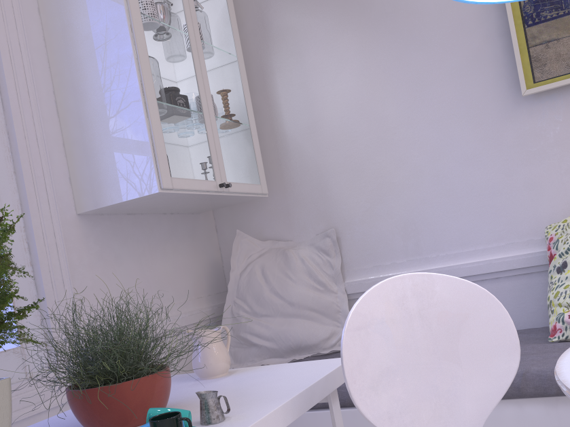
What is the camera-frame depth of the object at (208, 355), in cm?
183.1
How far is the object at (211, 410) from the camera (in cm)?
126.1
